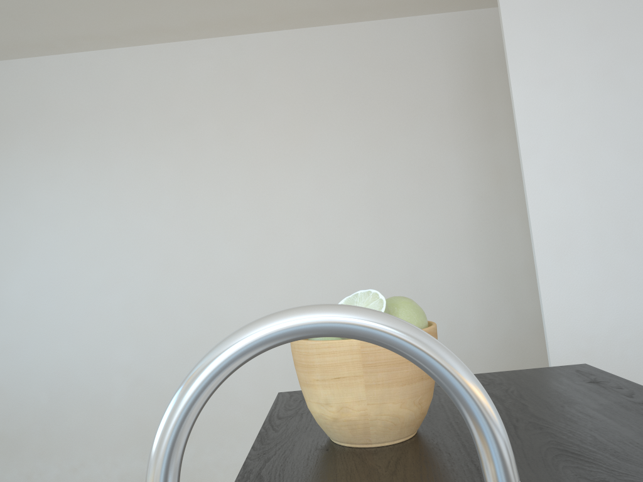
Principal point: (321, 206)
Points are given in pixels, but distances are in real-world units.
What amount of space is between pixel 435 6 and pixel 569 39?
4.86 feet

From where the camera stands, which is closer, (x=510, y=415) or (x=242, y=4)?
(x=510, y=415)

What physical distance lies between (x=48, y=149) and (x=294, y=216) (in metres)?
1.60

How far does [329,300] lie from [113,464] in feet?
5.17

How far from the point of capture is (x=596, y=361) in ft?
6.29

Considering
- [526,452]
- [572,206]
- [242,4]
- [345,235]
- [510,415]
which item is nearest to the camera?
[526,452]

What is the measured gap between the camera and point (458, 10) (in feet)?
11.4

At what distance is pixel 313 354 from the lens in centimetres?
70

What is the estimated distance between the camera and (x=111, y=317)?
132 inches

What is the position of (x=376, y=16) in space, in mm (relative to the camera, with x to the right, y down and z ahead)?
(340, -1175, 3437)

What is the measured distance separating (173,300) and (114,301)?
359 millimetres

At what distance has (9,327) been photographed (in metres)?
3.35

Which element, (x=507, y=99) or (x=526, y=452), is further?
(x=507, y=99)

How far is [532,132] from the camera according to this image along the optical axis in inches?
79.4

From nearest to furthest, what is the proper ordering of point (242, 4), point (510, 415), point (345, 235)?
point (510, 415) → point (242, 4) → point (345, 235)

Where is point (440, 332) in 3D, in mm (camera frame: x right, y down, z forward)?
(700, 744, 3270)

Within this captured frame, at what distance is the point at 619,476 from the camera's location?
55 cm

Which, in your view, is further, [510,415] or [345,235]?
[345,235]

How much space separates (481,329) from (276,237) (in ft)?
4.36

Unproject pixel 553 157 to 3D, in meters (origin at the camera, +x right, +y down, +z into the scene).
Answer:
(0.84, -0.17, 2.00)

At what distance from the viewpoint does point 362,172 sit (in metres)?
3.39

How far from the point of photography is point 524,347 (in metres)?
3.25

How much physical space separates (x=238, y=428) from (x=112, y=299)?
1.08 metres
